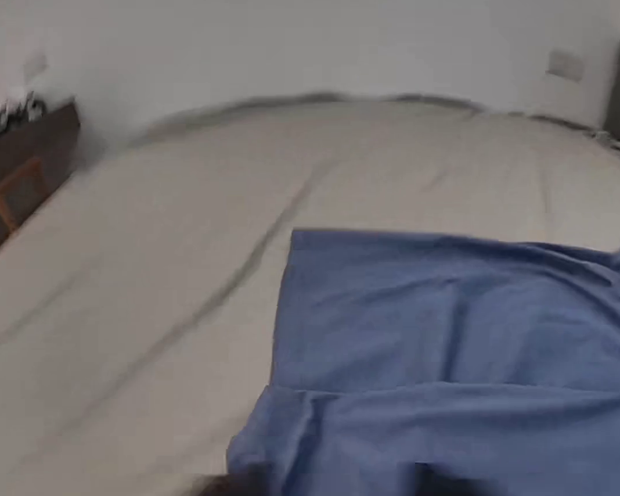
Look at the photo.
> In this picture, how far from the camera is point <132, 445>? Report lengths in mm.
212 mm
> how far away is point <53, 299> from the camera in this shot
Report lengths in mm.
387 mm
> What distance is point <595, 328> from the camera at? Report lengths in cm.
26.3 cm
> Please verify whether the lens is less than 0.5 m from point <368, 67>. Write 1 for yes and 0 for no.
0
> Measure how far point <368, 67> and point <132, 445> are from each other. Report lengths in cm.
124.0 cm
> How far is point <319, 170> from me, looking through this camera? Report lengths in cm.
60.3 cm
